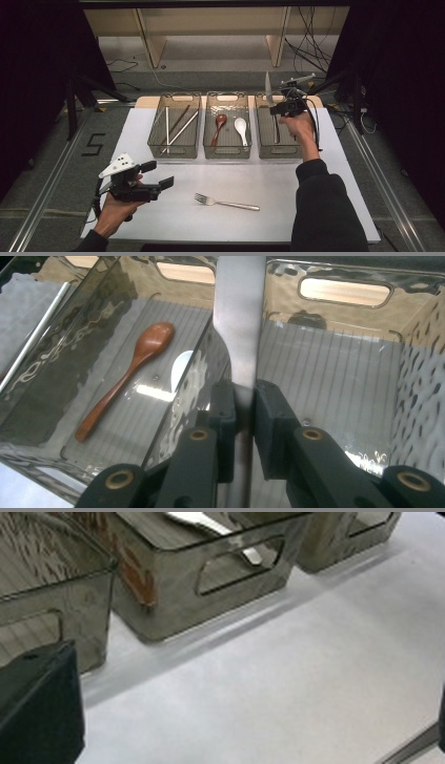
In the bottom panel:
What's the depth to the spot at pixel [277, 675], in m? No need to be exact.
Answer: I'd say 0.31 m.
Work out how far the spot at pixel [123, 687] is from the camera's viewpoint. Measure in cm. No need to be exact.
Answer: It's 28 cm away.
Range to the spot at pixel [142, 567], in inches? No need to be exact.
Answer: Somewhere near 11 in.
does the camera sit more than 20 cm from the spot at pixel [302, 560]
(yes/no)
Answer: yes
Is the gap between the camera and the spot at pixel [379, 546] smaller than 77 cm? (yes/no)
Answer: yes
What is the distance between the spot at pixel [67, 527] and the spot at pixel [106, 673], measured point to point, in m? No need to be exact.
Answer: Roughly 0.09 m.
